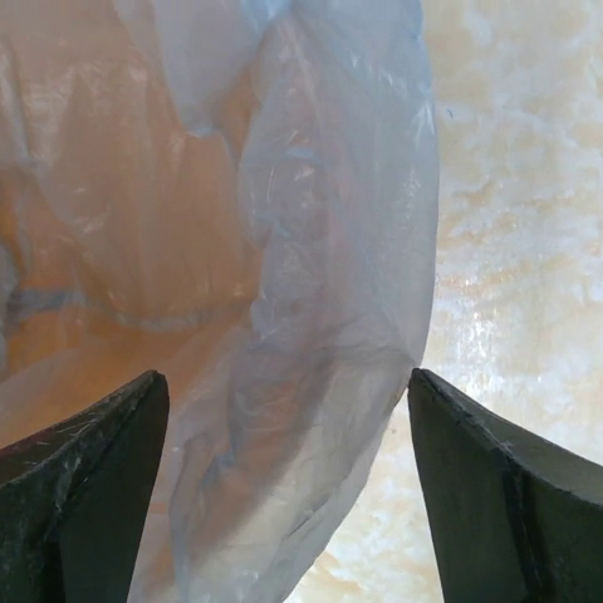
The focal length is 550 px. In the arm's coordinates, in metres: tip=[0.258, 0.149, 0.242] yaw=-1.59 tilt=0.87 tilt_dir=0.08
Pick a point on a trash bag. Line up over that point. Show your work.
Trash bag: at (103, 191)
Spot straight below the gripper: (331, 333)
Gap right in the image ~ -0.116 m
Gap up in the image ~ 0.081 m
Image right, in the arm's axes = (cos(yaw), sin(yaw)) = (cos(-1.59), sin(-1.59)) = (-0.019, -1.000)
Image up, in the arm's axes = (-sin(yaw), cos(yaw)) = (1.000, -0.019)
Move = gap right * image right + gap up * image up = -0.116 * (-0.019, -1.000) + 0.081 * (1.000, -0.019) = (0.083, 0.114) m
New position = tip + move = (0.258, 0.149) + (0.083, 0.114) = (0.341, 0.263) m
Distance to move = sqrt(0.083**2 + 0.114**2) = 0.141 m
Already lined up (within 0.02 m)? 0.141 >= 0.02, so no
